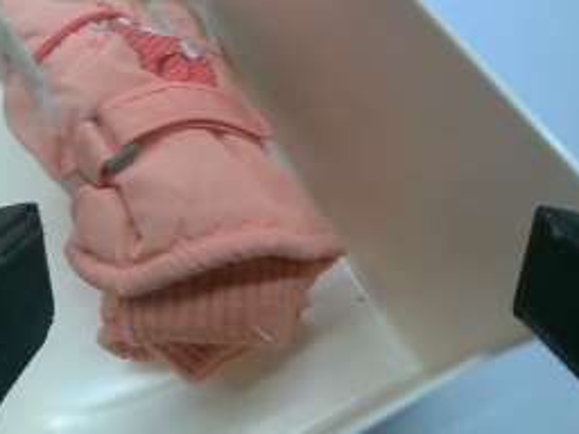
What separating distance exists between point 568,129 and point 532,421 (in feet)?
0.549

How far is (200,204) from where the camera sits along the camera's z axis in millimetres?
140

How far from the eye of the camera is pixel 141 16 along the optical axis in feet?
0.665

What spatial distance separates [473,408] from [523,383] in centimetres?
2.7

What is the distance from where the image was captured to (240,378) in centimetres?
21.7

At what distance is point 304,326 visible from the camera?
23.1cm

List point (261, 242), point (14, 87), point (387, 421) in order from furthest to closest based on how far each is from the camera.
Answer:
point (387, 421) → point (14, 87) → point (261, 242)

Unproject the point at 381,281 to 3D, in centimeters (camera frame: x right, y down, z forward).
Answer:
(4.3, 3.0, 23.4)

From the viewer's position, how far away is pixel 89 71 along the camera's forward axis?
0.162 metres

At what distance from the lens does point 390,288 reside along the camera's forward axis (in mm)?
230

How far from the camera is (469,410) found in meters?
0.221

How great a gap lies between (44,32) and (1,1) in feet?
0.079

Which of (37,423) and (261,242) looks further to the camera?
(37,423)

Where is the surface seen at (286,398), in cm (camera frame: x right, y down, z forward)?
(-0.2, 8.1, 21.5)

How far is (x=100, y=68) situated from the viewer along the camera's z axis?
163 mm

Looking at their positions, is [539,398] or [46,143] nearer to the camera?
[46,143]

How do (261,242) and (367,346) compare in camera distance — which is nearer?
(261,242)

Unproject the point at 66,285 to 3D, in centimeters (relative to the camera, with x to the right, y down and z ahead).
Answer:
(-10.7, 3.3, 22.7)

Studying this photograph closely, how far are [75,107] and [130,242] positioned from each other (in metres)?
0.053

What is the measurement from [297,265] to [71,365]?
0.413ft

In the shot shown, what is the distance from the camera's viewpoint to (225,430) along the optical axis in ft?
0.679

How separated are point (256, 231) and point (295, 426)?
110 mm

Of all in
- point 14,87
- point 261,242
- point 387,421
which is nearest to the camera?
point 261,242
